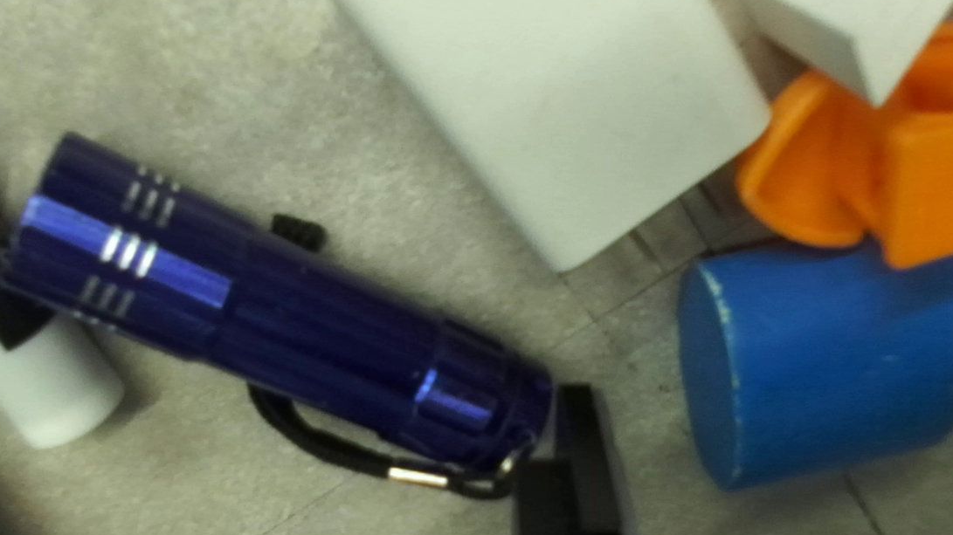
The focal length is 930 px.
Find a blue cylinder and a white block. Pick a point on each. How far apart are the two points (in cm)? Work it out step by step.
Blue cylinder: at (128, 254), depth ≈ 13.0 cm
White block: at (536, 22), depth ≈ 12.0 cm
Gap in the image plane ≈ 6.3 cm
Depth gap = 13.0 − 12.0 = 1.0 cm
Distance = √(gap in the image plane² + depth gap²) = √(6.3² + 1.0²) = 6.4 cm
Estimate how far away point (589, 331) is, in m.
0.176
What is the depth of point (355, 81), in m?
0.145
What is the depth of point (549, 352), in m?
0.178
